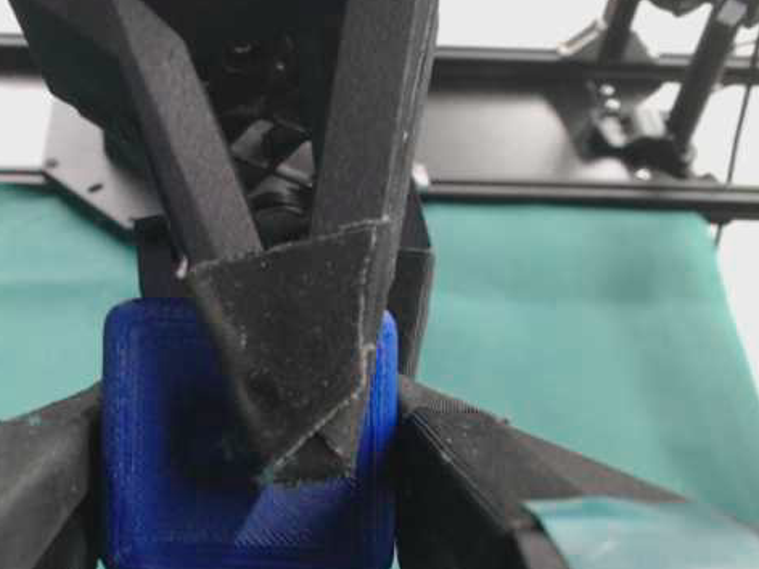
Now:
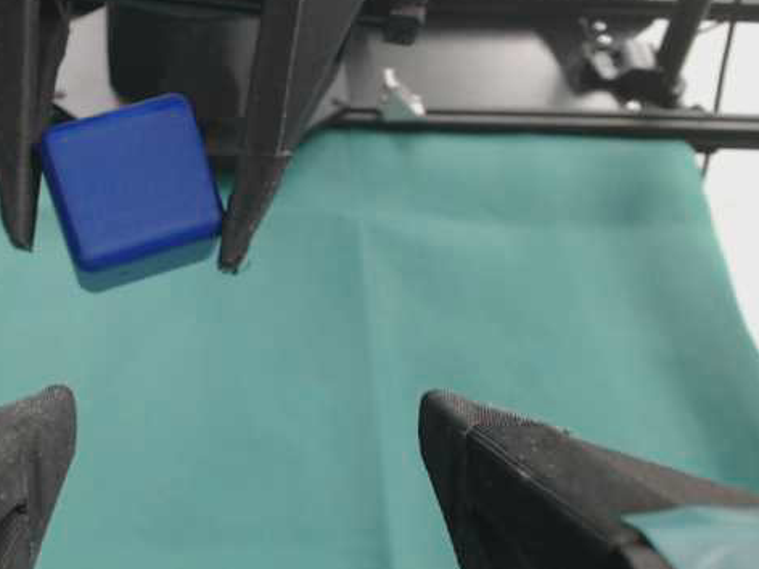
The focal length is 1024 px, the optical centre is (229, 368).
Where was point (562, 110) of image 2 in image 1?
[570, 180]
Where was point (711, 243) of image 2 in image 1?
[726, 322]
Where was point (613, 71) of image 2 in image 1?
[622, 138]
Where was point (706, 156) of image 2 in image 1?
[719, 228]
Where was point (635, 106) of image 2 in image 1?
[646, 176]
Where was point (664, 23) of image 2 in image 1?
[675, 87]
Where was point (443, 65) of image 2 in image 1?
[448, 131]
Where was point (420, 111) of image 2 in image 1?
[425, 181]
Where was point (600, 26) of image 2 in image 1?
[608, 90]
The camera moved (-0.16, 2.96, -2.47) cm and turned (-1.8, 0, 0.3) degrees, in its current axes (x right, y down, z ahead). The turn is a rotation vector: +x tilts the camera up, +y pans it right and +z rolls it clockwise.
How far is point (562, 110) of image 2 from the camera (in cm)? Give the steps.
Match in image 1: (570, 180)
Lens distortion: small
Without the rotation = (570, 180) rotated by (1.8, 0, -0.3) degrees = (571, 145)
Shift in y = 145 - 110 = 35 px
Pixels from centre = 145 - 368 = -223 px
Depth = (focal length · move down - pixels from centre · move ahead) / shift = (1024 · 2.96 - (-223) · (-2.47)) / 35 = (3031.04 - 550.81) / 35 = 2480.23 / 35 = 70.9 cm
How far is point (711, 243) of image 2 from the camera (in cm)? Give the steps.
Match in image 1: (726, 322)
Lens distortion: small
Without the rotation = (726, 322) rotated by (1.8, 0, -0.3) degrees = (727, 287)
Shift in y = 287 - 243 = 44 px
Pixels from centre = 287 - 368 = -81 px
Depth = (focal length · move down - pixels from centre · move ahead) / shift = (1024 · 2.96 - (-81) · (-2.47)) / 44 = (3031.04 - 200.07) / 44 = 2830.97 / 44 = 64.3 cm
